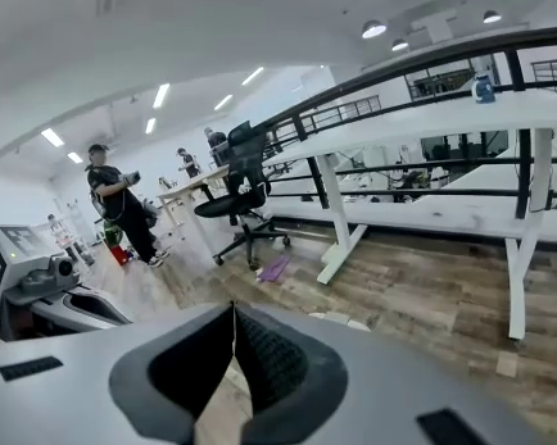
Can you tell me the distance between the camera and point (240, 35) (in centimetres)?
235.3

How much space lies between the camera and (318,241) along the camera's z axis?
1554 mm

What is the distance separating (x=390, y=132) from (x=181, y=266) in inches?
82.68

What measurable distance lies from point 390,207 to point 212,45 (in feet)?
10.40

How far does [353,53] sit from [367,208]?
5.88 metres

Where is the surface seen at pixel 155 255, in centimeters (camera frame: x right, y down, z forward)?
(-166.4, 49.5, 231.6)

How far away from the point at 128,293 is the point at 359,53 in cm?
791.8

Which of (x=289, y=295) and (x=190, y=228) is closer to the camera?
(x=289, y=295)

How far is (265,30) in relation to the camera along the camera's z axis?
2609 millimetres

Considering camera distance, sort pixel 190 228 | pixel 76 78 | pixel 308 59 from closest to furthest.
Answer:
pixel 76 78
pixel 190 228
pixel 308 59

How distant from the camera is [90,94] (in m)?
1.25

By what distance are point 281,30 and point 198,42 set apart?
193.8 cm

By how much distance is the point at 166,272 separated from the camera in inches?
74.69

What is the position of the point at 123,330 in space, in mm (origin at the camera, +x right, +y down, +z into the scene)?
(-59, 46, 57)

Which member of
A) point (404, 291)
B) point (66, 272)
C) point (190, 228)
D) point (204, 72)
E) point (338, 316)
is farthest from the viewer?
point (190, 228)

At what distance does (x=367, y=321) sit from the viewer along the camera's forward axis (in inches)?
33.80

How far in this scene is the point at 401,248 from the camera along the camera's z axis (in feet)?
3.85

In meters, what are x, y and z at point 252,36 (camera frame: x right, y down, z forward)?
(-0.292, -3.213, 2.495)

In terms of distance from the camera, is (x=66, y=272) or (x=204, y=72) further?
(x=204, y=72)

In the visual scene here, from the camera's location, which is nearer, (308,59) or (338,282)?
(338,282)

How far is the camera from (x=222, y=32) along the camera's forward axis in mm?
2142

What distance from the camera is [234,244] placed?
171.6cm

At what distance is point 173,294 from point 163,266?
742mm
